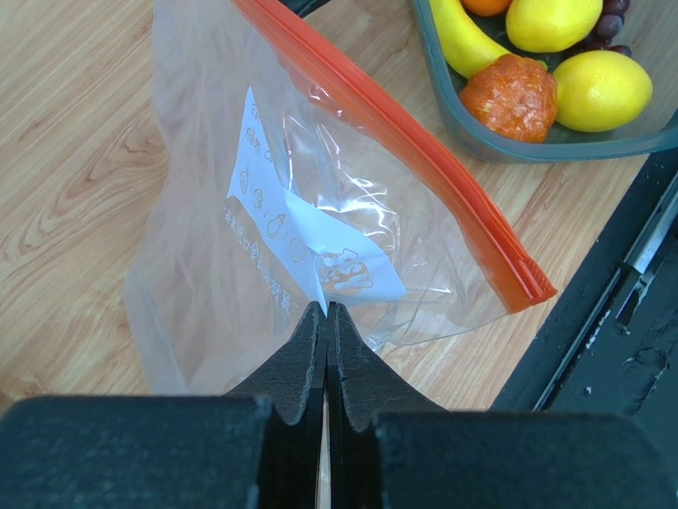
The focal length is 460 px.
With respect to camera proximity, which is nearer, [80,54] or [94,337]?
[94,337]

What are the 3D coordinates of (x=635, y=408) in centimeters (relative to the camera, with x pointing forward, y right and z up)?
(37.7, 24.4, -12.7)

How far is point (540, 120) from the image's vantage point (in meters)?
0.368

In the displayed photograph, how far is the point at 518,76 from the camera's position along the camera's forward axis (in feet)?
1.180

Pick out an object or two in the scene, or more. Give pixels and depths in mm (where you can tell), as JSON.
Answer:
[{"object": "zip-top bag", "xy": [200, 265]}, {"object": "white label", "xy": [318, 239], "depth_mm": 126}]

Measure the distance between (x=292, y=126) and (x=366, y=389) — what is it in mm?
84

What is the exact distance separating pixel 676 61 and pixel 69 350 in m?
0.564

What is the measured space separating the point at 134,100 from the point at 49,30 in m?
0.104

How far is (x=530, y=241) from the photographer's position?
1.334 feet

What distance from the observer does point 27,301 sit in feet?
1.144

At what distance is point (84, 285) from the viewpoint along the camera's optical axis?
0.356m

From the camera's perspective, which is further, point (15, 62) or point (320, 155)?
point (15, 62)

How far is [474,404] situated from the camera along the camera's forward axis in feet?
1.209

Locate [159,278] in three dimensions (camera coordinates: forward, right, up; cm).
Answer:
(35.5, -14.0, -1.9)

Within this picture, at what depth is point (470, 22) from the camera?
0.404m

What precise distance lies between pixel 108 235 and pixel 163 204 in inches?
1.99

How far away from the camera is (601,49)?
16.41 inches

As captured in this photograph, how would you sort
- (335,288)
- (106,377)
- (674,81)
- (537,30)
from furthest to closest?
(674,81), (537,30), (106,377), (335,288)
